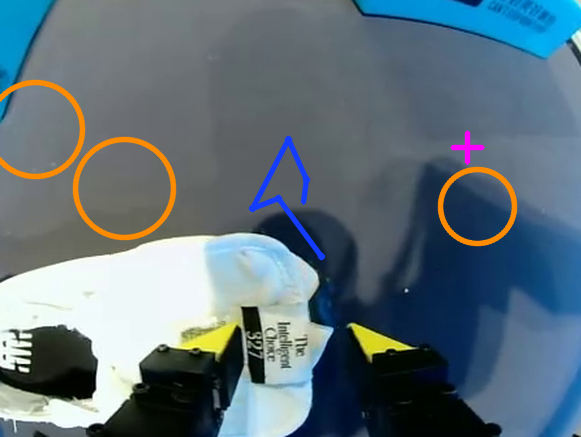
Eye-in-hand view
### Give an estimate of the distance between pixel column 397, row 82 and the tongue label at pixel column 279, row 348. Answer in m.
Straight line: 0.210 m.

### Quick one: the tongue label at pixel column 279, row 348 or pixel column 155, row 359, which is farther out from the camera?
The tongue label at pixel column 279, row 348 is the farther one.

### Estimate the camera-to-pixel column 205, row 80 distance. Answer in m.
It's about 0.181 m away.

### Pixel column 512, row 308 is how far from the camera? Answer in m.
Somewhere near 0.170 m.

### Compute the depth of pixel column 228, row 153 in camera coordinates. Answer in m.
0.172 m from the camera.

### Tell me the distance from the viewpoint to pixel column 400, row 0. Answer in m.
I'd say 0.185 m.

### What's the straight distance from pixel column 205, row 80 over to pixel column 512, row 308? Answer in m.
About 0.313 m, straight-line.

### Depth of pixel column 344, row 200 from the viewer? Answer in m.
I'd say 0.173 m.

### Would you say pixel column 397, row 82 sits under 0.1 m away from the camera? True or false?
false

